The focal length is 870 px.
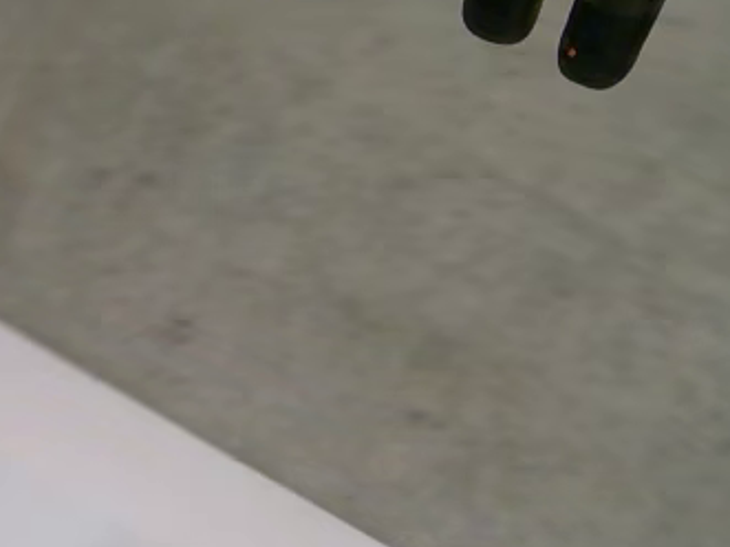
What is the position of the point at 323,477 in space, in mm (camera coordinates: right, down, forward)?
(-36, 167, 714)

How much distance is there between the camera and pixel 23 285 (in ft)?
2.27

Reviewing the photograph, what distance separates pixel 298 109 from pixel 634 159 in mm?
245

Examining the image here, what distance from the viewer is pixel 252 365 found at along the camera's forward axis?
0.70 metres

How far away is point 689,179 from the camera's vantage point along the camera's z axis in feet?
2.16

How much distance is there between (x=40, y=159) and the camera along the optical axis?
67.3 centimetres

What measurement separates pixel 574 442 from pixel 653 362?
84 millimetres

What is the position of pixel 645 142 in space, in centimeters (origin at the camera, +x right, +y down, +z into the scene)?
(19.7, -9.4, 65.6)

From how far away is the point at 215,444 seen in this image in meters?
0.71

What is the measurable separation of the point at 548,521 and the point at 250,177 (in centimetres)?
35.9

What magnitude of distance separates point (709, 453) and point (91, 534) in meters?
0.46

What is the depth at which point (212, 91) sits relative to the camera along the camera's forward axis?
659 millimetres

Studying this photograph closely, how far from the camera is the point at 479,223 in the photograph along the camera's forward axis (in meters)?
0.67

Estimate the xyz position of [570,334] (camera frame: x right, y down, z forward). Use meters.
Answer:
(0.152, 0.046, 0.684)

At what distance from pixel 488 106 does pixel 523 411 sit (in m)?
0.23

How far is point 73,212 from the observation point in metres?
0.68

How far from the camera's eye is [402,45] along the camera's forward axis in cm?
64.8

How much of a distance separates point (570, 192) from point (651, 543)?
28.3 cm
